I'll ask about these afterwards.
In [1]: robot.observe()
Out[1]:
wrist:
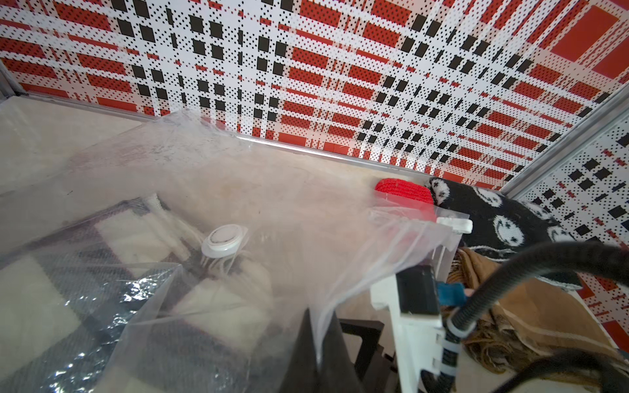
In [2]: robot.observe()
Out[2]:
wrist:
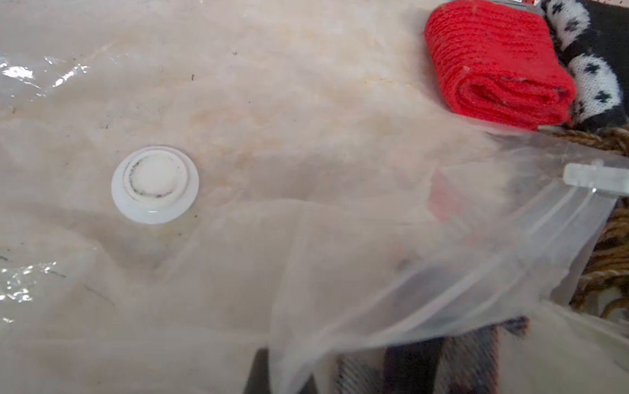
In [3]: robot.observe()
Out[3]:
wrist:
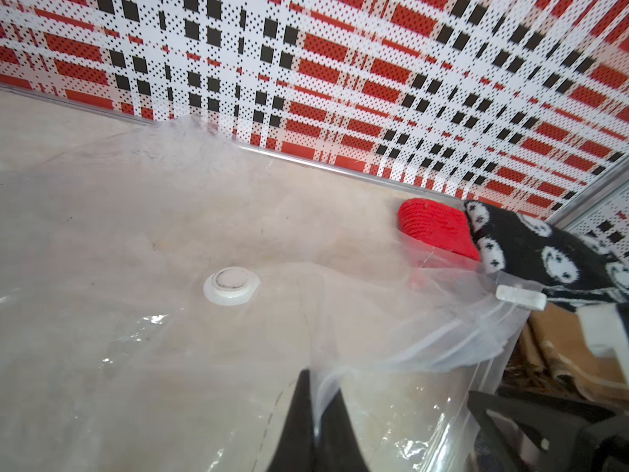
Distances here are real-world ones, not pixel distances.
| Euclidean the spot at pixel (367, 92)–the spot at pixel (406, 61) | 73 mm |
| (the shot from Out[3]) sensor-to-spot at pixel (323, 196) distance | 455 mm |
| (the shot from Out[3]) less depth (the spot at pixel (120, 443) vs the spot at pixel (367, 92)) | the spot at pixel (120, 443) |
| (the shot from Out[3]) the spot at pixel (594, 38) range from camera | 418 mm |
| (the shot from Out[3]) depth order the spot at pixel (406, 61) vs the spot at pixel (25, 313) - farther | the spot at pixel (406, 61) |
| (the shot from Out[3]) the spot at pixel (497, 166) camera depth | 587 mm |
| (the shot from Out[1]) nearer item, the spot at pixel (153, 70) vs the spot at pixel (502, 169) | the spot at pixel (153, 70) |
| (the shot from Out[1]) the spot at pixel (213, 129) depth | 476 mm |
